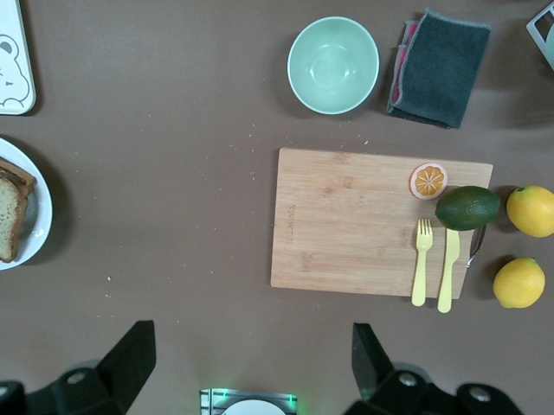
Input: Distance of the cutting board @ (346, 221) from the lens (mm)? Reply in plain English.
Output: The cutting board @ (346, 221) has a depth from the camera of 539 millimeters.
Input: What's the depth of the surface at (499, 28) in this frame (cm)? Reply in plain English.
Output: From where the picture was taken, the surface at (499, 28) is about 46.6 centimeters away.
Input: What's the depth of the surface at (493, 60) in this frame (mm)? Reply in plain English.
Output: Measured from the camera, the surface at (493, 60) is 477 millimeters away.
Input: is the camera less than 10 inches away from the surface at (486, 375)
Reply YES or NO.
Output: NO
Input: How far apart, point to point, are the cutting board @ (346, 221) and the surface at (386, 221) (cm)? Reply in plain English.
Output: Straight-line distance, the cutting board @ (346, 221) to the surface at (386, 221): 6.4 centimeters.
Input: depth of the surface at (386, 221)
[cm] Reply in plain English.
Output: Along the camera's viewing axis, the surface at (386, 221) is 53.7 centimeters out.
